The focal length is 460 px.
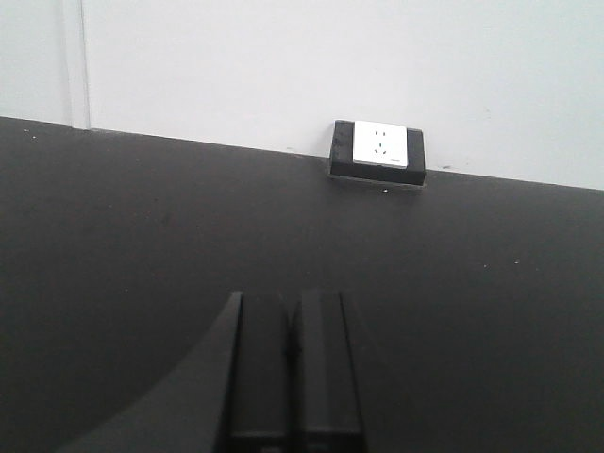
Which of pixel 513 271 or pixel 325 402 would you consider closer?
pixel 325 402

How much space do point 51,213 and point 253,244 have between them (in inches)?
8.94

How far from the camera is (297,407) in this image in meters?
0.08

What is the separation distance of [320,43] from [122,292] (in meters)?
0.50

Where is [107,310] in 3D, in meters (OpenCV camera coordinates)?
(-0.150, 0.086, 0.382)

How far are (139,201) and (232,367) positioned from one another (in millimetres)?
518

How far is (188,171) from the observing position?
681 mm

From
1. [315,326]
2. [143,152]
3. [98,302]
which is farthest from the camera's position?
[143,152]

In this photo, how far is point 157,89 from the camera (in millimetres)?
778

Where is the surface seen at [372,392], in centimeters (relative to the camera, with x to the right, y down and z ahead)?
(1.4, 3.2, 8.0)

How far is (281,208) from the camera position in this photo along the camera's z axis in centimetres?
60.3

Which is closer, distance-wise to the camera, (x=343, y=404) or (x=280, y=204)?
(x=343, y=404)

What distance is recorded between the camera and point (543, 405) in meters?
0.34

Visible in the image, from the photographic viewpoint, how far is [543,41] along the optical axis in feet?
2.35

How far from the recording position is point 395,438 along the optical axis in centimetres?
6.8

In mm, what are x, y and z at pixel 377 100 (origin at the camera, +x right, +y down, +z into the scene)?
(141, -172, 768)

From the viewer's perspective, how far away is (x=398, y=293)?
45.4cm

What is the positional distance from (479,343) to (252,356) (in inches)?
14.14

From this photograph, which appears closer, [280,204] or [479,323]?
[479,323]

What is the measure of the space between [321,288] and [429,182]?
383 mm

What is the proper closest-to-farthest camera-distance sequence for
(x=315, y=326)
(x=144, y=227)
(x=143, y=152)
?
(x=315, y=326) → (x=144, y=227) → (x=143, y=152)

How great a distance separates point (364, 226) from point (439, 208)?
145 millimetres

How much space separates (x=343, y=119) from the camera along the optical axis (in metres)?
0.79
